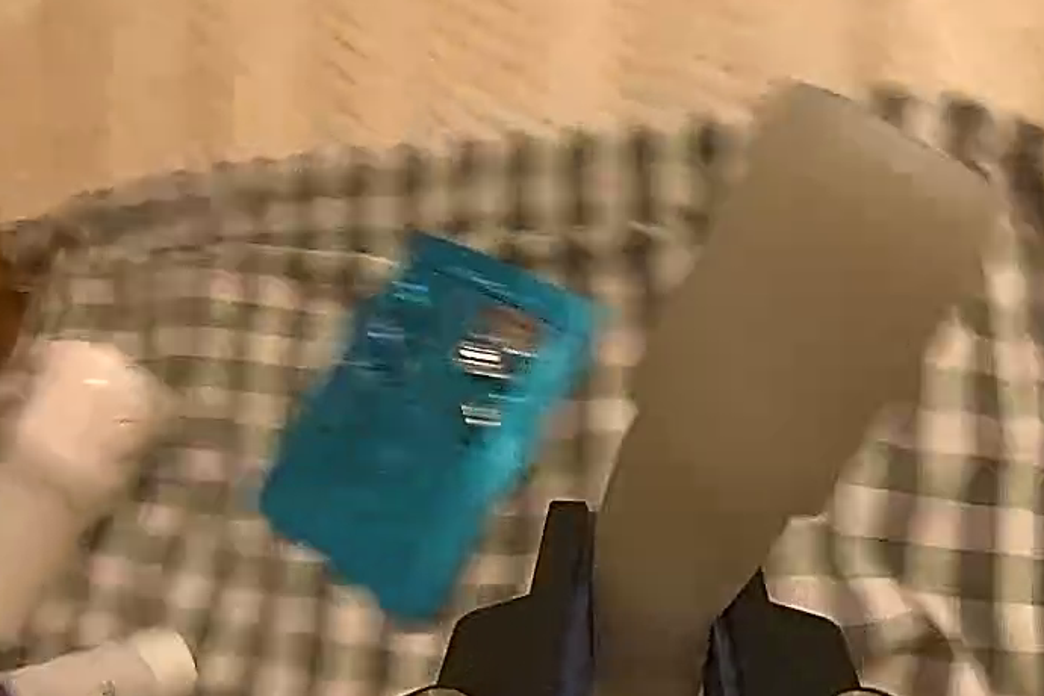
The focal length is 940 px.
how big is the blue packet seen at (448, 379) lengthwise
10 centimeters.
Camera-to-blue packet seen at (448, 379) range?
24 centimeters.
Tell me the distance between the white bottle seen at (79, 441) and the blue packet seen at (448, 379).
12 centimeters.
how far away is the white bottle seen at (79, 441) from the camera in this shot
24 centimeters.
